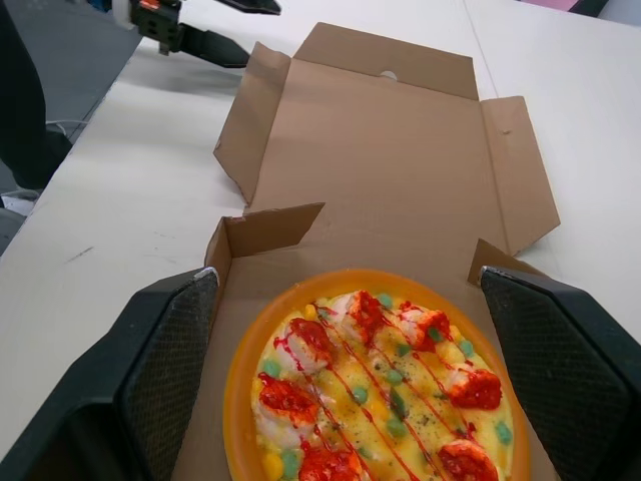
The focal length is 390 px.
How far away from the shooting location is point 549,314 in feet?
0.242

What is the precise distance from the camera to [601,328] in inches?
2.60

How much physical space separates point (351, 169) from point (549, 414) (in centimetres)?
27.4

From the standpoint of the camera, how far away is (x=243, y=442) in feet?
0.613

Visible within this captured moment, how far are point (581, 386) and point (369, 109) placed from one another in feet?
1.156

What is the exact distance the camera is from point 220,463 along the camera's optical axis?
0.644 feet

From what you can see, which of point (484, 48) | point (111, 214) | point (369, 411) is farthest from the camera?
point (484, 48)

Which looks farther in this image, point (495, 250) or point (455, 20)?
point (455, 20)

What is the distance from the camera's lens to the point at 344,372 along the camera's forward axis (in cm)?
21.7

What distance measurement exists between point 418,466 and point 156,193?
0.784 ft

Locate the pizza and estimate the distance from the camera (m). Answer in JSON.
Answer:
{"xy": [381, 396], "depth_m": 0.214}

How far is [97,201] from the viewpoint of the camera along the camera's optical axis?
10.63 inches

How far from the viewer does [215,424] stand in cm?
20.6

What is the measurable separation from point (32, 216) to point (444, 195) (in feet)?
0.999

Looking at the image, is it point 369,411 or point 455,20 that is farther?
point 455,20

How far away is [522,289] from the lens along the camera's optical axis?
0.275ft

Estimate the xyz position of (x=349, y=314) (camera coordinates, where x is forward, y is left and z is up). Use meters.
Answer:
(0.232, -0.016, -0.042)

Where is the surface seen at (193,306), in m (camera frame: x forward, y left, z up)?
(0.083, 0.027, -0.013)
